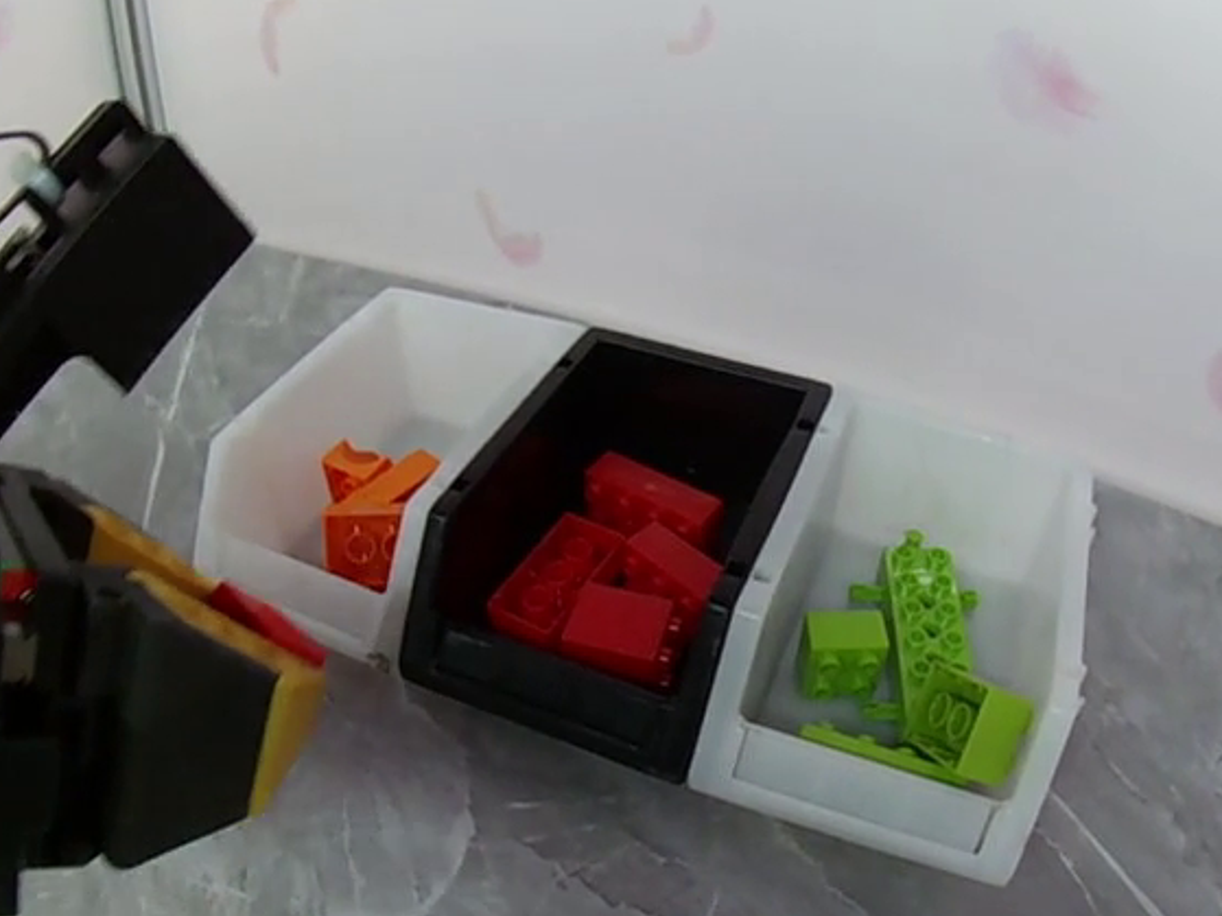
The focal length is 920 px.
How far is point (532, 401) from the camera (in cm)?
38.5
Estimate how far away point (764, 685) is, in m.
0.349
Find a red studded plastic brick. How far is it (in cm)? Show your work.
Position in the image: (632, 497)
Endpoints: (586, 477), (714, 534)
Apparent size = √((714 − 586)² + (534 − 477)²) = 140 px
Physical size ≈ 6.4 cm
Depth = focal length × physical size / apparent size = 920 × 6.4 / 140 = 42.1 cm
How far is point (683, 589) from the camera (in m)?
0.374
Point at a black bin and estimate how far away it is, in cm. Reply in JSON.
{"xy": [718, 425], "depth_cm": 42.6}
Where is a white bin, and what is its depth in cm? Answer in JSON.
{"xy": [888, 471], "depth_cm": 40.8}
